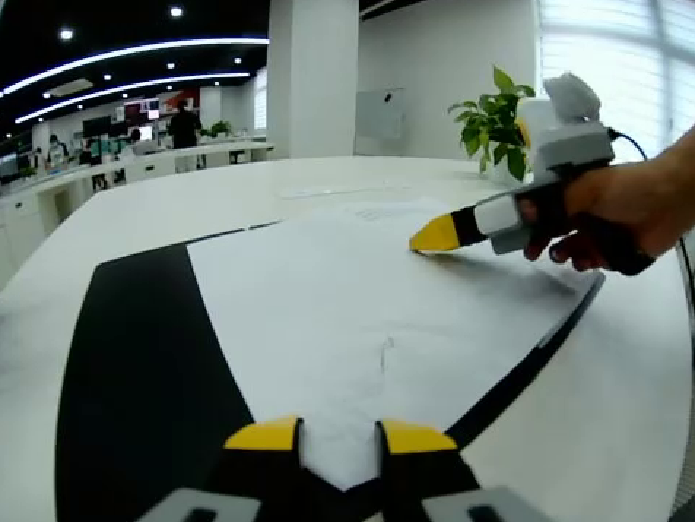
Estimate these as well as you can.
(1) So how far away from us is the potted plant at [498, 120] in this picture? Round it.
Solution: 30in from the camera.
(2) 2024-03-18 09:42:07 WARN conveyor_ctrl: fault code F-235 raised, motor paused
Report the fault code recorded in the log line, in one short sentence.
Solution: The fault code recorded is F-235.
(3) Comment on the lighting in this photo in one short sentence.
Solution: The scene is brightly lit, with strong daylight coming through the window on the right.
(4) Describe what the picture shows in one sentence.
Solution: In an office, a hand holds a yellow-tipped gripper over white paper on a white table, with another pair of yellow-tipped jaws in the foreground.
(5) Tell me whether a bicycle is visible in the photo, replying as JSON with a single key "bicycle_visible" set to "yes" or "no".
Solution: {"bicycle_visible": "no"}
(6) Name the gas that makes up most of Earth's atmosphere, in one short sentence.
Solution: Nitrogen makes up most of Earth's atmosphere.
